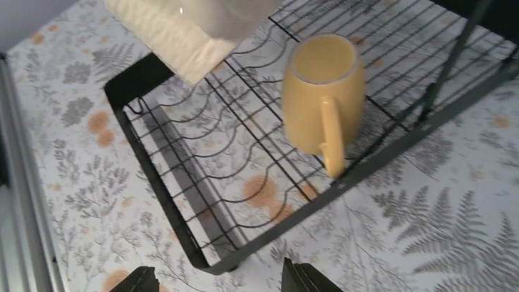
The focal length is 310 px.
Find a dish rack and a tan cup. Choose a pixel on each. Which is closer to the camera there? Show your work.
Dish rack: at (209, 143), depth ≈ 40.9 cm
Tan cup: at (324, 75), depth ≈ 24.7 cm
Comparison: 24.7 < 40.9
Answer: tan cup
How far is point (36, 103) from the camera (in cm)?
55.5
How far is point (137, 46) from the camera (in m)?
0.54
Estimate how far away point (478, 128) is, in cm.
31.8
